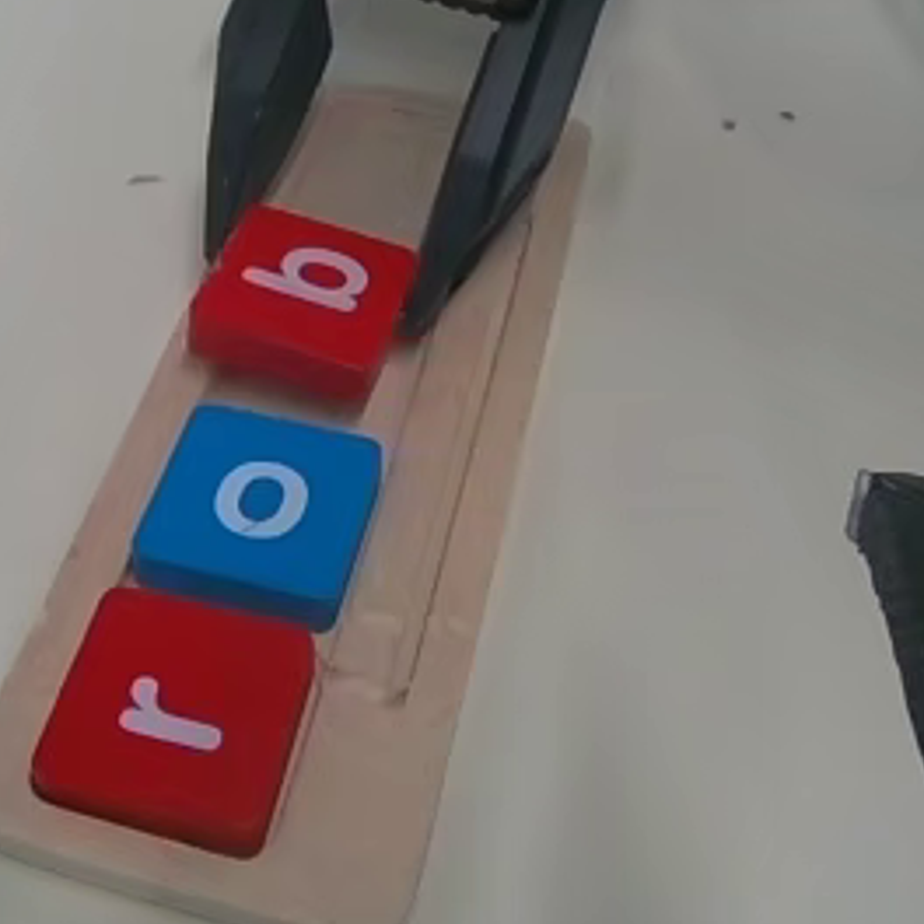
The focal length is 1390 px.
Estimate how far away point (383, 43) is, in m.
0.296
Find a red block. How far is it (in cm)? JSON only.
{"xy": [176, 722], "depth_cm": 17.9}
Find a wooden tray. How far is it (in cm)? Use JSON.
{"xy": [330, 883], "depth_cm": 17.1}
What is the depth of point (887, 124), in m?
0.277
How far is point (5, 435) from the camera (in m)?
0.225
